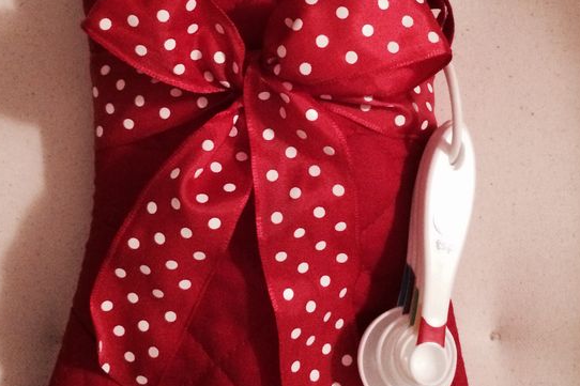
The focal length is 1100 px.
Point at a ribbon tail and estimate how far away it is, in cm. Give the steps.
Position in the image: (170, 251)
Endpoints: (115, 380), (237, 102)
Size in the image = √((237 − 115)² + (380 − 102)²) = 304 px
Actual size ≈ 12.7 cm
Depth = focal length × actual size / size in the image = 1100 × 12.7 / 304 = 46.0 cm
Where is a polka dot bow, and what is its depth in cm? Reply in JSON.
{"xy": [248, 156], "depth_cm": 45.5}
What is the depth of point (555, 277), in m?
0.514
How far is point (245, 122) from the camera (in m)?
0.454
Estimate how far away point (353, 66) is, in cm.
44.6
